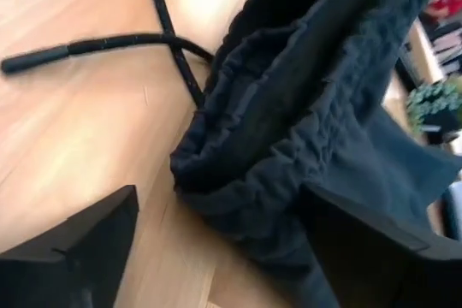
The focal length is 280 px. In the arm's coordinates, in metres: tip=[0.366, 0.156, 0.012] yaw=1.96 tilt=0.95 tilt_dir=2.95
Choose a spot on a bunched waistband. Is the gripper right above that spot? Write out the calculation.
Bunched waistband: at (267, 162)
Going straight down, the gripper lands at: (216, 201)
Error right in the picture ≈ 0.002 m
Error up in the picture ≈ 0.010 m
Picture right, in the arm's axes = (cos(yaw), sin(yaw)) = (cos(1.96), sin(1.96)) = (-0.379, 0.925)
Picture up, in the arm's axes = (-sin(yaw), cos(yaw)) = (-0.925, -0.379)
Move = error right × picture right + error up × picture up = 0.002 × (-0.379, 0.925) + 0.010 × (-0.925, -0.379) = (-0.010, -0.002) m
Target = tip + move = (0.366, 0.156) + (-0.010, -0.002) = (0.356, 0.154) m
Distance to move = √((-0.010)² + (-0.002)²) = 0.010 m
Lined up (within 0.02 m)? 0.010 < 0.02, so yes
